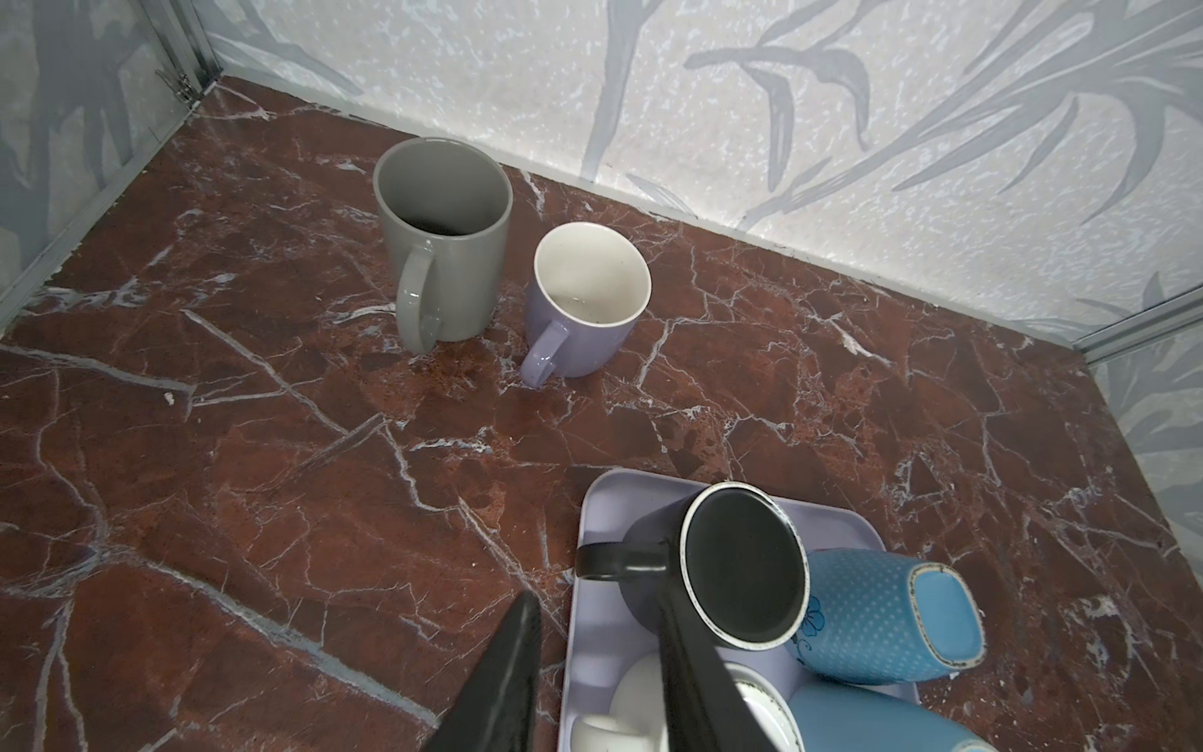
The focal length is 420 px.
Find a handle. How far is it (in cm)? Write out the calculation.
Position in the image: (536, 366)
Endpoints: (528, 384), (559, 321)
Apparent size = sqrt((559 - 528)^2 + (384 - 321)^2) = 70 px
Real size ≈ 4.5 cm
Depth = focal length * real size / apparent size = 420 * 4.5 / 70 = 27.0 cm
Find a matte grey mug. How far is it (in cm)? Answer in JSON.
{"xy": [445, 194], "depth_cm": 30.1}
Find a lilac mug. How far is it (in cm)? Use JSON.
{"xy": [591, 283], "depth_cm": 35.7}
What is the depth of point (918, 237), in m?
0.531
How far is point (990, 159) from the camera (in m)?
0.445
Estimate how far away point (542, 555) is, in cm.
29.3
